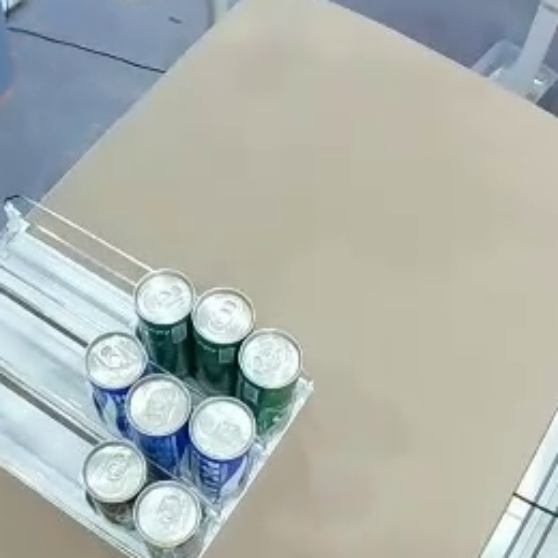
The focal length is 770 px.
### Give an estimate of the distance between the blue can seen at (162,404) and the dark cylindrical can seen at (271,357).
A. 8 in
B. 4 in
B.

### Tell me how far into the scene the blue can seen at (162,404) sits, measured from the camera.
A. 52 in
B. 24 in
B.

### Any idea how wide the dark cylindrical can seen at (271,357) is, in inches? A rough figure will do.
2 in

